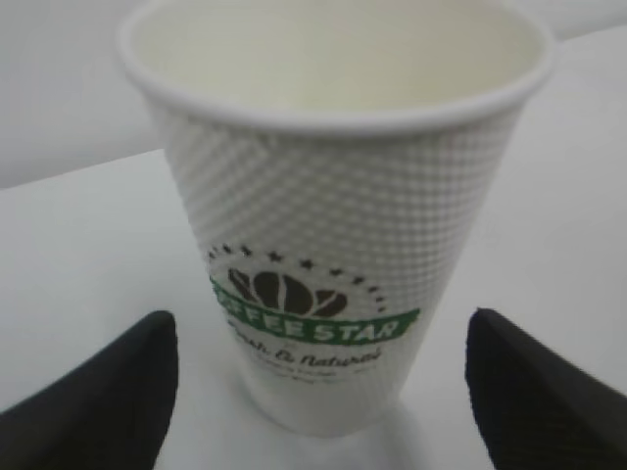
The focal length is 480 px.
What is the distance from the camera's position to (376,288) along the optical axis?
96mm

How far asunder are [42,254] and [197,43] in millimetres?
144

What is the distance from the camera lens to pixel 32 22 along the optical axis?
0.231m

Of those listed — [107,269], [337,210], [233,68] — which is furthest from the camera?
[107,269]

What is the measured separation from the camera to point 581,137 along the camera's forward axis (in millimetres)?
303

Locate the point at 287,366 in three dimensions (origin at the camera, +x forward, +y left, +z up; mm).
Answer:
(120, 7, -37)

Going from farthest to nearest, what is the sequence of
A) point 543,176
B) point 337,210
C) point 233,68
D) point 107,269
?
point 543,176, point 107,269, point 233,68, point 337,210

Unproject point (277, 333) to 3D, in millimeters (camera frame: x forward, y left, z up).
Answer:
(110, 8, -26)

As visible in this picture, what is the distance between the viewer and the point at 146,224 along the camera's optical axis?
9.05 inches

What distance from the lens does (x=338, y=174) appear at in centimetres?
7.2

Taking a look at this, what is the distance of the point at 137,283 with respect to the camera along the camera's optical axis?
7.86 inches

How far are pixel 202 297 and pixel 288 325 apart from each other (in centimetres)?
9.7

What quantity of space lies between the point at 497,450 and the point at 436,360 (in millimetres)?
80

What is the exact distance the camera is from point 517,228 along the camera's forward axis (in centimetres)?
23.0

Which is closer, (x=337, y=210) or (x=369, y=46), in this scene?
(x=337, y=210)

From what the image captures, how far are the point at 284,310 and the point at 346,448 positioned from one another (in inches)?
2.70

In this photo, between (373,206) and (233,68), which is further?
(233,68)

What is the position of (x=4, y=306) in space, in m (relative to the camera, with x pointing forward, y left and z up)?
(0.189, 0.120, -0.034)

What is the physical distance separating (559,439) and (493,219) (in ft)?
0.563

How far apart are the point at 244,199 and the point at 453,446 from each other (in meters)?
0.111

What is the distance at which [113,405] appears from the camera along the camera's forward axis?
0.080 m

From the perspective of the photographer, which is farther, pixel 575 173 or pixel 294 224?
pixel 575 173

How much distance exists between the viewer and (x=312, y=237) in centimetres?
8.3
